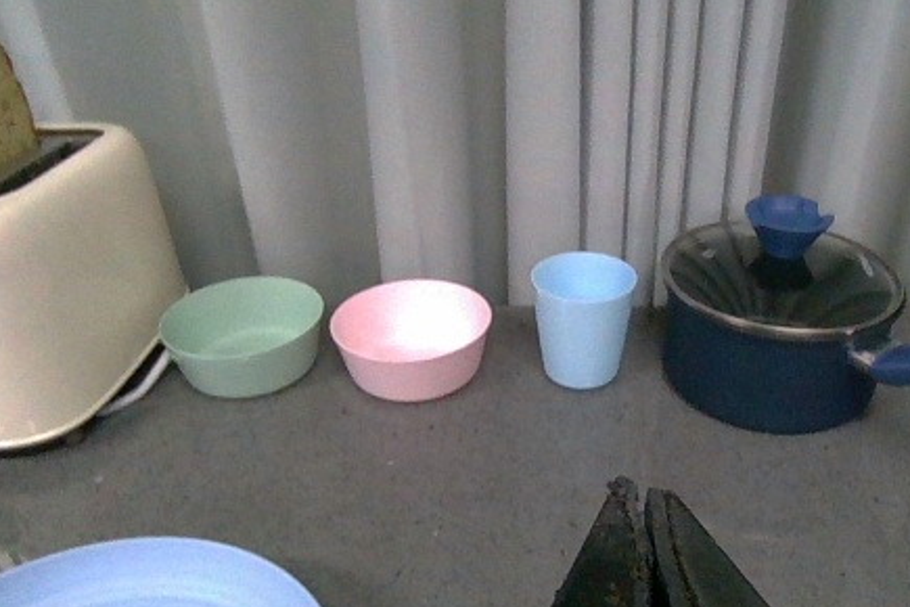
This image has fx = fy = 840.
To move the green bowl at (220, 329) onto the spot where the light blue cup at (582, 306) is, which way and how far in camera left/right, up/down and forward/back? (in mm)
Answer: Right by 279 mm, up by 16 mm, back by 84 mm.
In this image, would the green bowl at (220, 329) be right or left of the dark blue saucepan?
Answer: Left.
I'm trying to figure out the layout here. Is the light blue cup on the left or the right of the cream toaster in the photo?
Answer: Right.
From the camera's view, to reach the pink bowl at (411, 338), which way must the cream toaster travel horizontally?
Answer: Right.
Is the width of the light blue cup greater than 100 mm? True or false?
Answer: False.
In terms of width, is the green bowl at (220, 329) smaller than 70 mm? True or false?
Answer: False.
